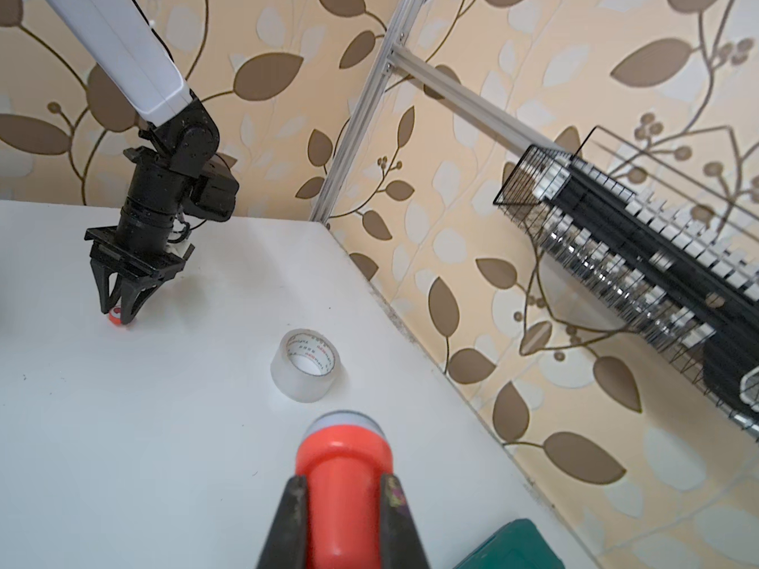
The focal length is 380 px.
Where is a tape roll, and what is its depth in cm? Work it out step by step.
Pixel: (294, 379)
Edge pixels: (289, 396), (320, 334)
Size in pixels = sqrt((320 - 289)^2 + (396 - 334)^2) = 69 px
Physical size: about 11.0 cm
Distance = focal length * physical size / size in pixels = 380 * 11.0 / 69 = 60.6 cm
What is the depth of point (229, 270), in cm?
74.1
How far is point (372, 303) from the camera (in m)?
0.89
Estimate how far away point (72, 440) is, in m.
0.41
